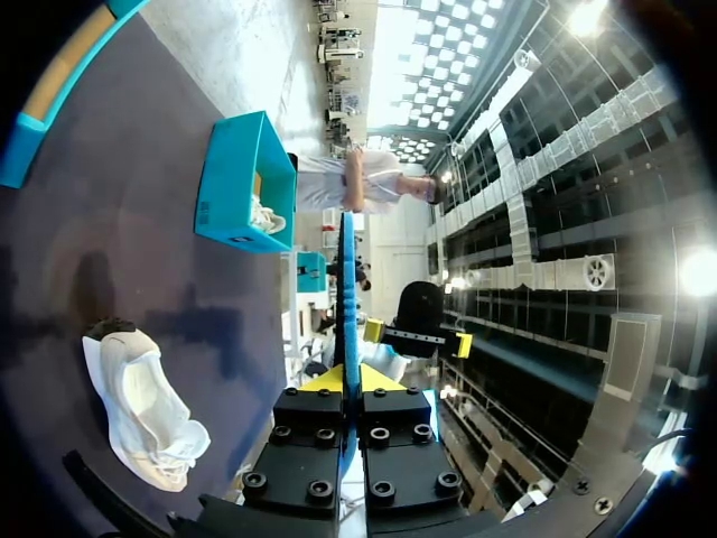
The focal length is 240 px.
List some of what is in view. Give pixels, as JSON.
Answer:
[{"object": "insole", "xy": [350, 304]}]

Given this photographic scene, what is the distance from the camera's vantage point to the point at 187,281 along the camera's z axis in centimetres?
39.7

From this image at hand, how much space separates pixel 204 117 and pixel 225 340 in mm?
564

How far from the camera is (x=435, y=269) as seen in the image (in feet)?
25.99

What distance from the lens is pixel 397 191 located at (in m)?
1.49

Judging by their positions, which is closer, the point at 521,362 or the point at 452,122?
the point at 521,362

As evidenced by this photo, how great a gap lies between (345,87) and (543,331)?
8269 millimetres

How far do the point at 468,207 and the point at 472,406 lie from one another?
5.74m

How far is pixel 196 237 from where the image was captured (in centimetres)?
42.6

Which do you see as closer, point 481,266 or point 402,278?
point 481,266

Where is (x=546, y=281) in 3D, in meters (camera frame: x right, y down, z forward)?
(3.890, 0.156, 3.716)

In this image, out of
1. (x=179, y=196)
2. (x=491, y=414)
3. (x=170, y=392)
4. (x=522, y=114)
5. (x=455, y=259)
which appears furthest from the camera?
(x=455, y=259)

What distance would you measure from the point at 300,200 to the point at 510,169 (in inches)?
210.58

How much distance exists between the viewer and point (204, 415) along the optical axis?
14.95 inches

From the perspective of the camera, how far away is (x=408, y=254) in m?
7.85

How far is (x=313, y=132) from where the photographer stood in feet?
17.64

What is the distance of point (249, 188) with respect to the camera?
418 mm

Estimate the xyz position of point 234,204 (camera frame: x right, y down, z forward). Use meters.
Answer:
(-0.245, -0.140, 0.417)
